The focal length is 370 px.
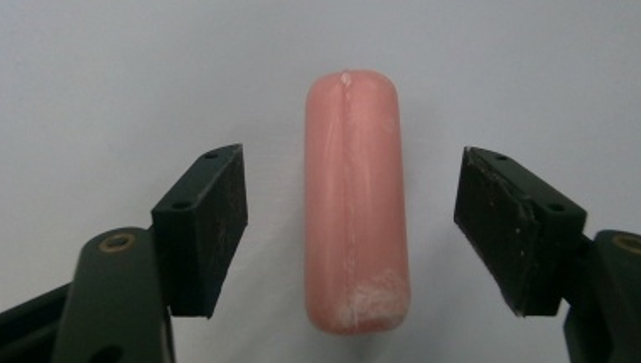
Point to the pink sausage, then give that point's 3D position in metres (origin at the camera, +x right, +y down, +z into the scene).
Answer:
(355, 201), at (0.010, 0.006, 0.102)

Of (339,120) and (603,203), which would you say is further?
(603,203)

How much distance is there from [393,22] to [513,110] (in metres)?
0.070

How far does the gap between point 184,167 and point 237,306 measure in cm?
6.3

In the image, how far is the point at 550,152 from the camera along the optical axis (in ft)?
0.529

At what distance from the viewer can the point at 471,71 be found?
17.0cm

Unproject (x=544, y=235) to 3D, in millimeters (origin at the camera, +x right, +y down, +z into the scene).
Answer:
(45, 11, 72)

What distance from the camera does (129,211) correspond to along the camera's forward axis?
0.158m

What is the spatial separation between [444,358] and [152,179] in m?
0.142

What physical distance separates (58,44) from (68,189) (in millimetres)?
73

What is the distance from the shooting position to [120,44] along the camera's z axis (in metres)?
0.177

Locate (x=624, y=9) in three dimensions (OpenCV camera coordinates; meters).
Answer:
(0.150, -0.085, 0.175)

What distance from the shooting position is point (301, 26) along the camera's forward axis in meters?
0.176

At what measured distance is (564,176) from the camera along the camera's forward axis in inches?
6.24

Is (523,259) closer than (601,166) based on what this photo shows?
Yes

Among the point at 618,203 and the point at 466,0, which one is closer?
the point at 618,203

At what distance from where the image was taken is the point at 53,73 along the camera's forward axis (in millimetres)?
173

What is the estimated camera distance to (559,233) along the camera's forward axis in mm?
71
